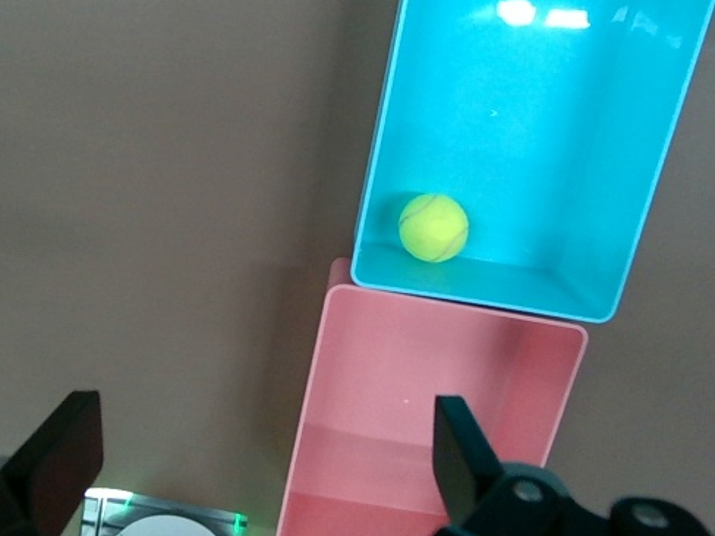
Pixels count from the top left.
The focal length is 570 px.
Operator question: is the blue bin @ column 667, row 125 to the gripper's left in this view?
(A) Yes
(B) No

(B) No

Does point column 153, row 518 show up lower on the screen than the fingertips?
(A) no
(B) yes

(B) yes

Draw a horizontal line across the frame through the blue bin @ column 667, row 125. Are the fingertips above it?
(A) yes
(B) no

(B) no

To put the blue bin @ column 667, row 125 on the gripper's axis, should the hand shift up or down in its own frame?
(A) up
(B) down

(A) up

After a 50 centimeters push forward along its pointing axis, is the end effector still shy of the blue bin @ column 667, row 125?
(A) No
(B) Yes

(A) No

